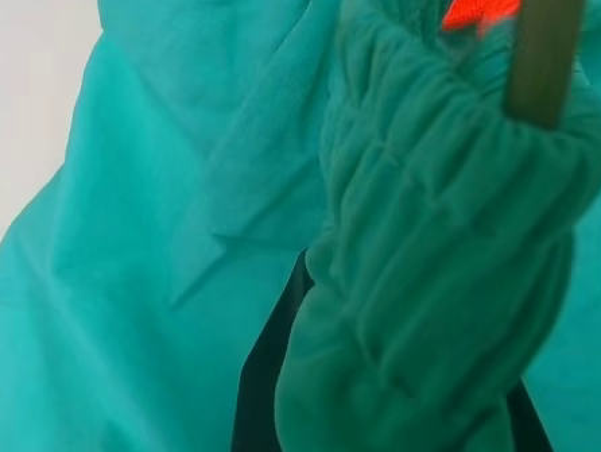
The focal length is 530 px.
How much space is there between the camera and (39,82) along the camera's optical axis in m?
0.221

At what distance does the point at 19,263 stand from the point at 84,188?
32mm

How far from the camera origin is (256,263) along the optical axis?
4.67 inches

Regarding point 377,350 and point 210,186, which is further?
point 210,186

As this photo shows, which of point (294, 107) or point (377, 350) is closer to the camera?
point (377, 350)

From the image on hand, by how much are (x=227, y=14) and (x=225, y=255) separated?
56 mm

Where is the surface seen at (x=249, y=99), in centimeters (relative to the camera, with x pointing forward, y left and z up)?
(11.5, 1.1, 2.8)

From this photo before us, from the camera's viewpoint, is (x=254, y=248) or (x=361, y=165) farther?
(x=254, y=248)

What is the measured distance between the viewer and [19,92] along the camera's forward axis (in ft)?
0.736

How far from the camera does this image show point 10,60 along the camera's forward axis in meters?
0.231

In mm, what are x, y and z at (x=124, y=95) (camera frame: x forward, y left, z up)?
(133, 44, 33)

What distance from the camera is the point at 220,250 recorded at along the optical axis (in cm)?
12.0

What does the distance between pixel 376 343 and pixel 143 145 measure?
91 millimetres

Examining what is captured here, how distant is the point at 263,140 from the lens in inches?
4.49

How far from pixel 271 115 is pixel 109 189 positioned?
4.8cm

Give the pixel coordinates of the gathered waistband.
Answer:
[448, 231]

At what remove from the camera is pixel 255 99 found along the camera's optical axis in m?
0.114

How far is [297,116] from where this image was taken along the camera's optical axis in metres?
0.111
